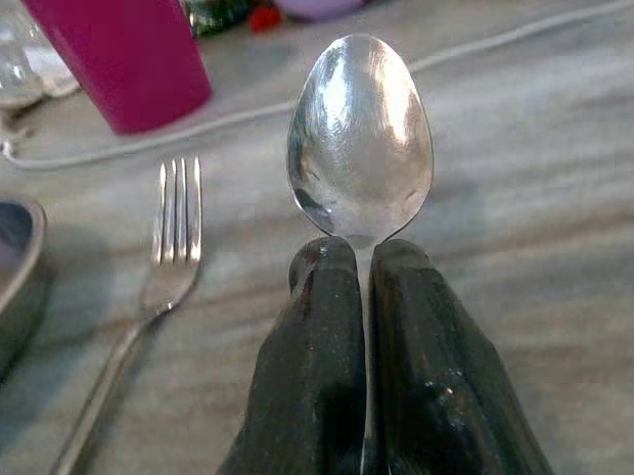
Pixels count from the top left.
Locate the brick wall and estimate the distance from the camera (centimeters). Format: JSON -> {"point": null, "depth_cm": null}
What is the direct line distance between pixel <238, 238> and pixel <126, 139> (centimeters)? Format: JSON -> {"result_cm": 17.5}
